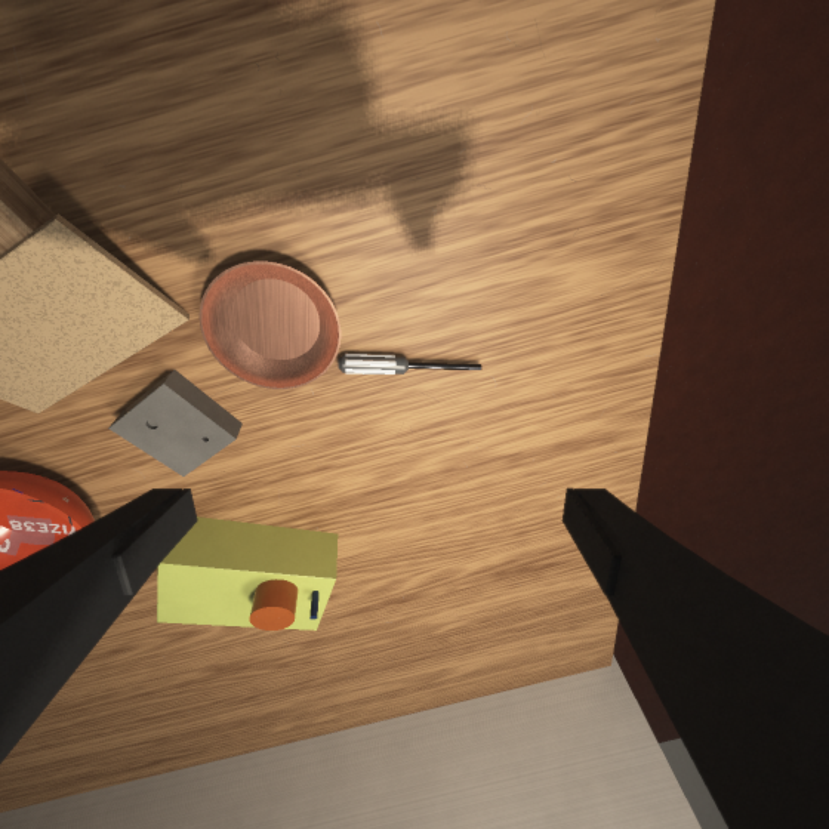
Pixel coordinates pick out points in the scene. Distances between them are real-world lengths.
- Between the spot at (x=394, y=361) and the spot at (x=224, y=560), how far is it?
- 22.3cm
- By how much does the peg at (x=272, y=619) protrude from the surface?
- 2.5cm
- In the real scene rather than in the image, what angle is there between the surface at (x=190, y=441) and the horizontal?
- 0°
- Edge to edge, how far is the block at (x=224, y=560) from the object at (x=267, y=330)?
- 16.4cm
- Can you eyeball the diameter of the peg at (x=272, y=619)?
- 3.7cm
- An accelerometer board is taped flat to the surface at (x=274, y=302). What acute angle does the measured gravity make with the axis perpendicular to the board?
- 0°
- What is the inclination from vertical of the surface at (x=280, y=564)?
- 0°
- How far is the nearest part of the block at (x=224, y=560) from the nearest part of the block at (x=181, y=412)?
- 6.7cm
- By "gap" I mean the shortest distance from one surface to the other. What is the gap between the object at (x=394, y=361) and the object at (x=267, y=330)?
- 0.9cm
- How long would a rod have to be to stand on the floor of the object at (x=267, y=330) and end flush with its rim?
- 1.6cm
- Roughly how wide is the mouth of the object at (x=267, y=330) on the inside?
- 8.2cm
